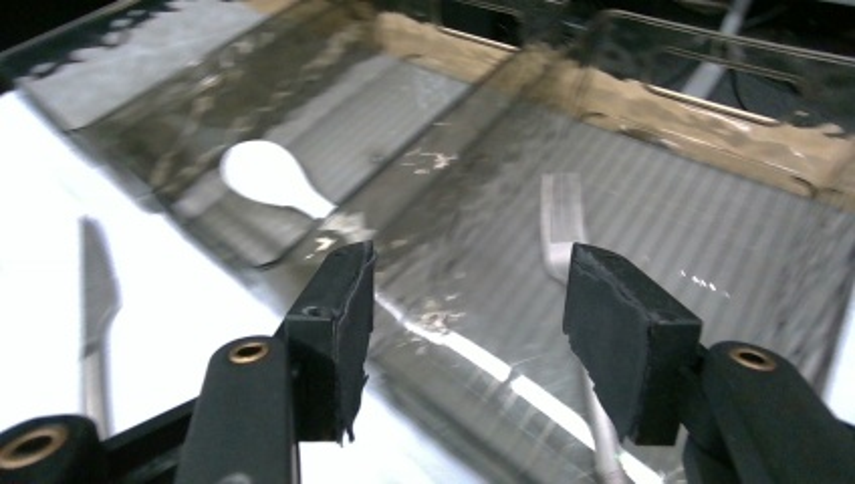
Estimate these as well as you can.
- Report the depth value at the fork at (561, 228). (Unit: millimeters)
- approx. 264 millimeters
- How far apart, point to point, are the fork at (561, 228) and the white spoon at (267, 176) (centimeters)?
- approx. 19.8 centimeters
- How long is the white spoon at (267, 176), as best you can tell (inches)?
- approx. 2.7 inches
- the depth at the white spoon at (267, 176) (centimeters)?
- approx. 30.1 centimeters
